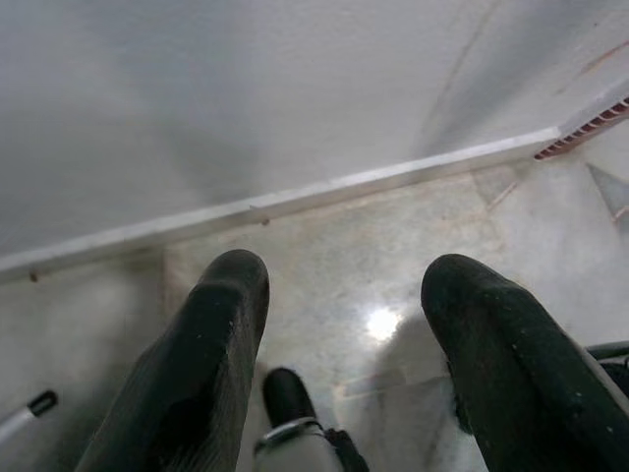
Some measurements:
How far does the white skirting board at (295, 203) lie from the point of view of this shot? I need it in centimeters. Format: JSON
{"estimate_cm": 62.5}
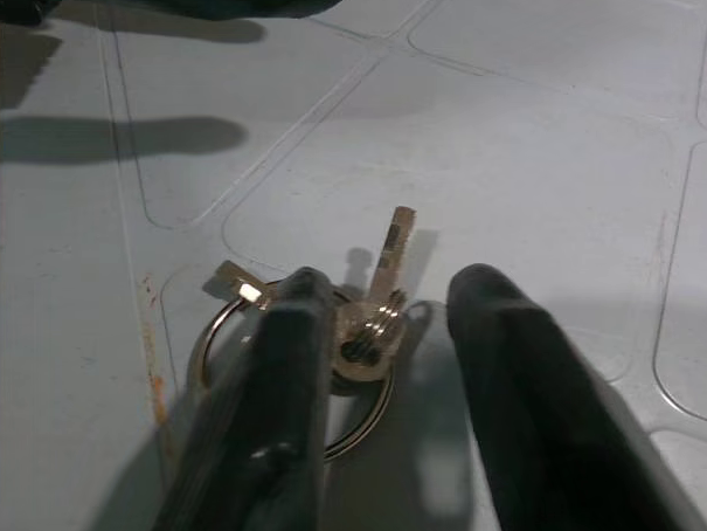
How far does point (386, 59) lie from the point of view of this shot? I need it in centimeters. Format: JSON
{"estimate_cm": 17.5}
